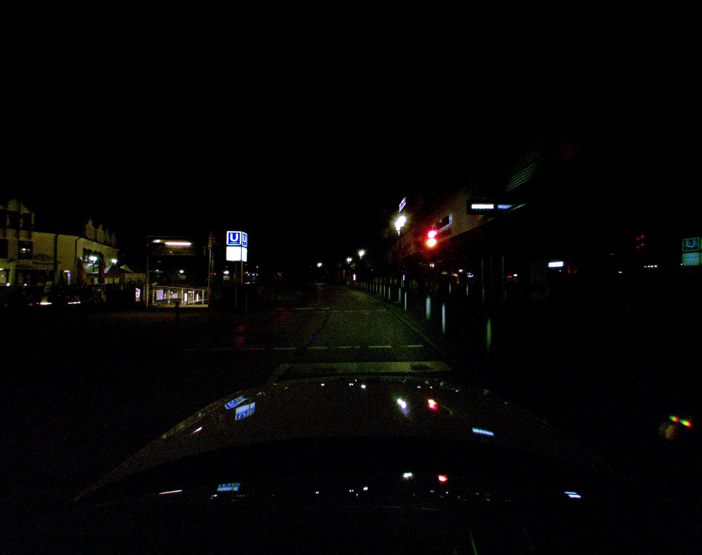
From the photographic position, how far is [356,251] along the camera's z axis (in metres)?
57.3

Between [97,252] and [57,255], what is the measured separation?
9.29 m

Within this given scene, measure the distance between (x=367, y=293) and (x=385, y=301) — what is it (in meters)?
8.41

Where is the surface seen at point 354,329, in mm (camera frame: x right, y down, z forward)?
(-57, 1548, 7747)

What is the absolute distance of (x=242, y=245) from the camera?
13.1m

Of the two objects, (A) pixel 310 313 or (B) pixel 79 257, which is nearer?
(A) pixel 310 313

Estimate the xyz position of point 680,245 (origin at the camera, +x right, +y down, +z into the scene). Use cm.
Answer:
(661, -60, 535)

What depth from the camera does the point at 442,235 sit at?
13.3 meters

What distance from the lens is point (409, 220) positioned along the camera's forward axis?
22.7 meters

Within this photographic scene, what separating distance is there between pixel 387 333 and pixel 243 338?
148 inches

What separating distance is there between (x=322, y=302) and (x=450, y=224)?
27.4 ft

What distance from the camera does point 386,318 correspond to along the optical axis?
31.5 ft

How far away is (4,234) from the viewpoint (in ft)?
92.8

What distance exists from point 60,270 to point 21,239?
4485 millimetres

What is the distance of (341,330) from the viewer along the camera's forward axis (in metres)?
7.62

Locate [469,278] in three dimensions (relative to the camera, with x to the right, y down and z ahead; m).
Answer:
(5.99, 0.14, 13.82)

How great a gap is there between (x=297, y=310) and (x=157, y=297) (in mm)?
7588

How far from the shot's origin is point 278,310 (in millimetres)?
12463

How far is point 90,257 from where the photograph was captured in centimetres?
3764

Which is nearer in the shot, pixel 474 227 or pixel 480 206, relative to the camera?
pixel 480 206

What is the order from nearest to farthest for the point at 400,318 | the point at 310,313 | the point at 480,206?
the point at 480,206, the point at 400,318, the point at 310,313

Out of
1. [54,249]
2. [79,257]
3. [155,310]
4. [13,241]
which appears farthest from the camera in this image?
[79,257]

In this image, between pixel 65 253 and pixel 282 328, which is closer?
pixel 282 328
